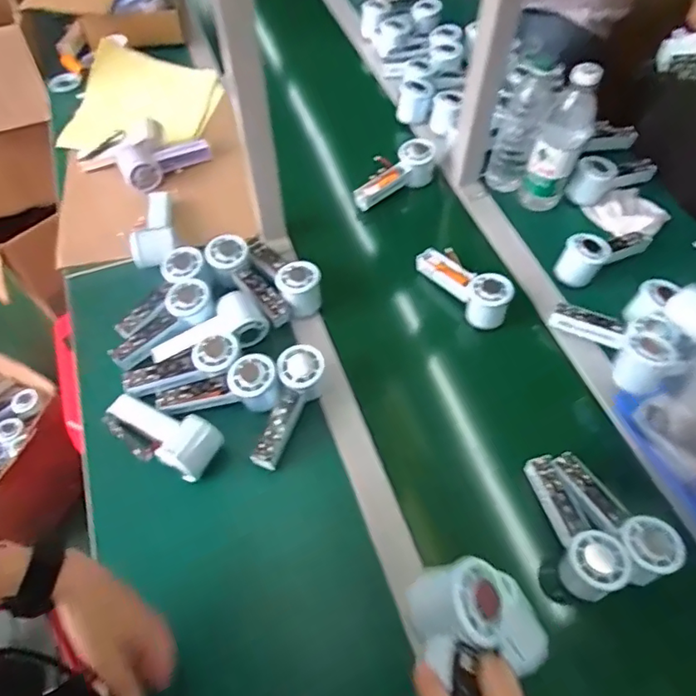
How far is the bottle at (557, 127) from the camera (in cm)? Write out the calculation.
Endpoints: (598, 64), (528, 209)
Actual span ≈ 24.4 cm
Apparent span = √((598 - 528)² + (209 - 64)²) = 161 px
Focal length ≈ 530 px
Depth = focal length · actual span / apparent span = 530 · 24.4 / 161 = 80.3 cm
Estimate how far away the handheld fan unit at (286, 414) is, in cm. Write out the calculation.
Endpoints: (307, 344), (272, 471)
Actual span ≈ 16.3 cm
Apparent span = √((307 - 272)² + (471 - 344)²) = 132 px
Depth = focal length · actual span / apparent span = 530 · 16.3 / 132 = 65.4 cm
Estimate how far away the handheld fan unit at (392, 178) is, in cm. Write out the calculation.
Endpoints: (362, 212), (433, 143)
Actual span ≈ 16.7 cm
Apparent span = √((433 - 362)² + (212 - 143)²) = 99 px
Depth = focal length · actual span / apparent span = 530 · 16.7 / 99 = 89.4 cm
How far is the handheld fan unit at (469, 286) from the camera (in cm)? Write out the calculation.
Endpoints: (415, 262), (513, 299)
Actual span ≈ 14.8 cm
Apparent span = √((513 - 415)² + (299 - 262)²) = 105 px
Depth = focal length · actual span / apparent span = 530 · 14.8 / 105 = 74.7 cm
